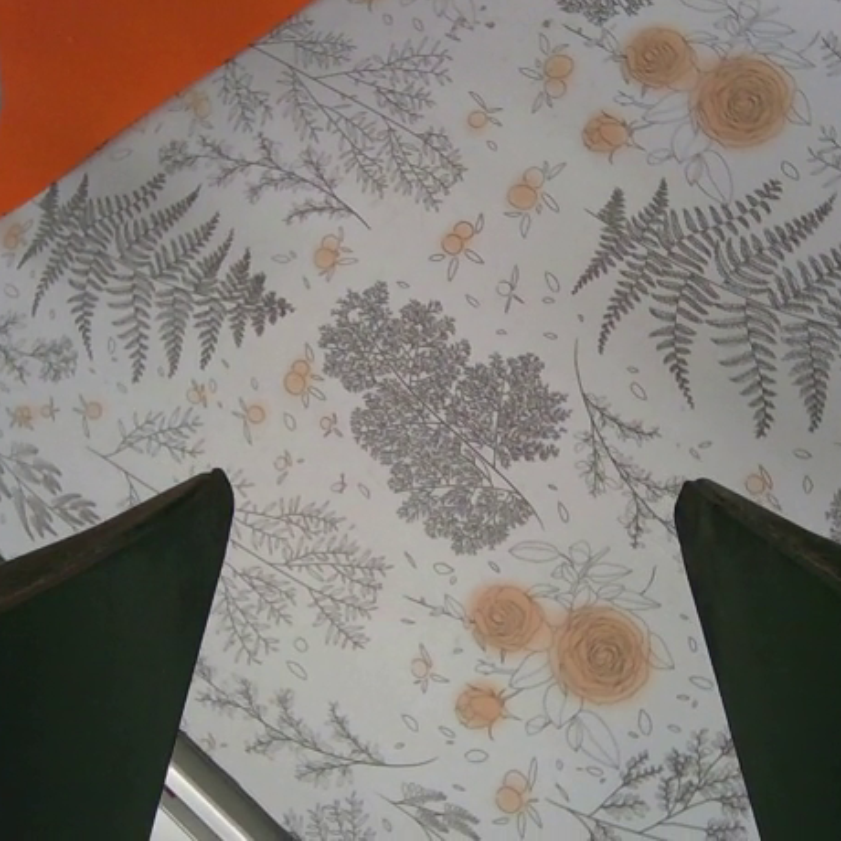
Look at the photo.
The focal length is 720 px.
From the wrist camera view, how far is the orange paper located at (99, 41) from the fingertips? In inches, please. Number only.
14.1
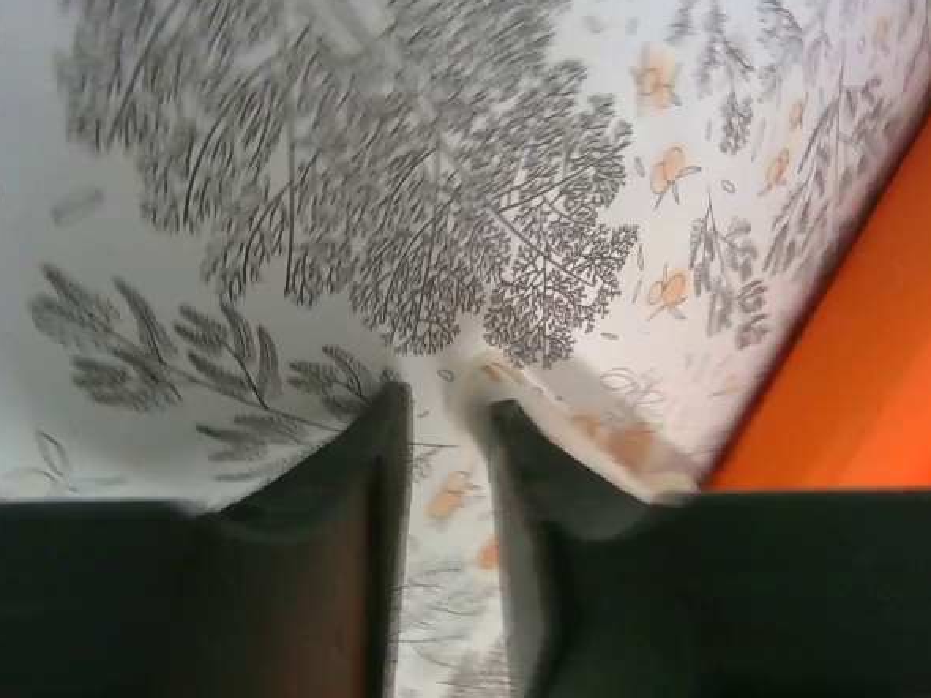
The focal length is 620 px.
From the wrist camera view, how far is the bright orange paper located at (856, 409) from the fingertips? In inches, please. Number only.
8.6
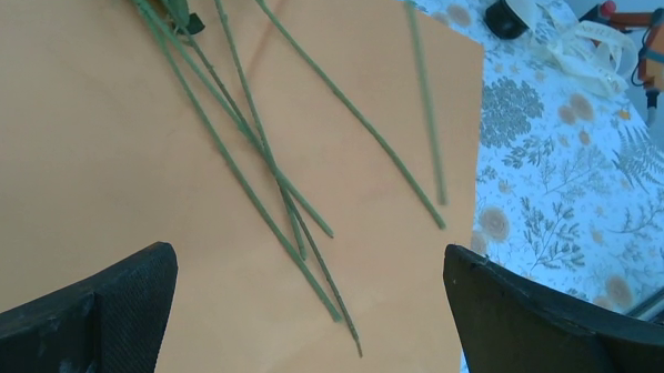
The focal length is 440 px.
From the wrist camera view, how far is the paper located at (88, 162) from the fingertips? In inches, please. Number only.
10.7
